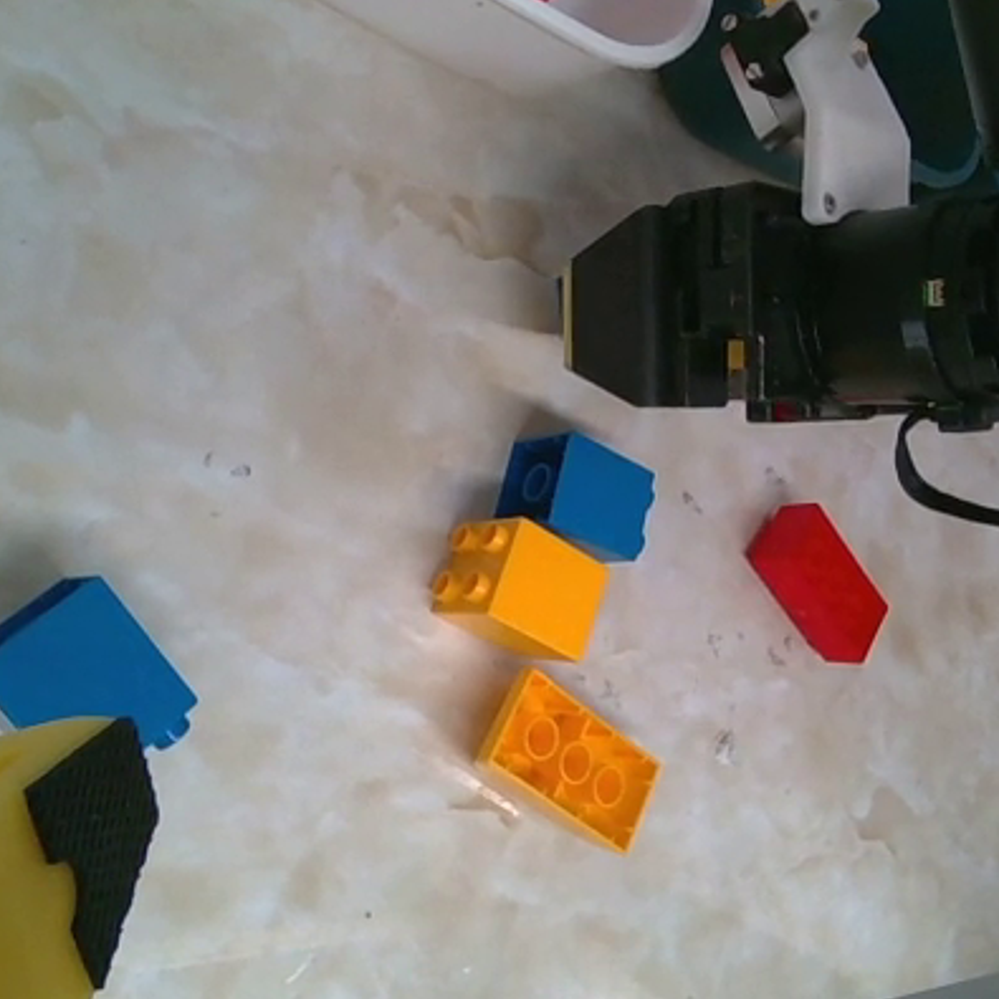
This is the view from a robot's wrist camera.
1. If the camera moved only as far as the red brick at pixel 815,582 is away, would it still fall short of the loose blue block at pixel 72,663?
no
2. To shift a digital zoom from framing the loose blue block at pixel 72,663 to framing the red brick at pixel 815,582, which horizontal direction must the view pan in the image, right or left?
right
3. After swapping the positions of the flat orange brick at pixel 572,757 and the red brick at pixel 815,582 in an editor, which side of the flat orange brick at pixel 572,757 is the red brick at pixel 815,582 on, left or right?
left
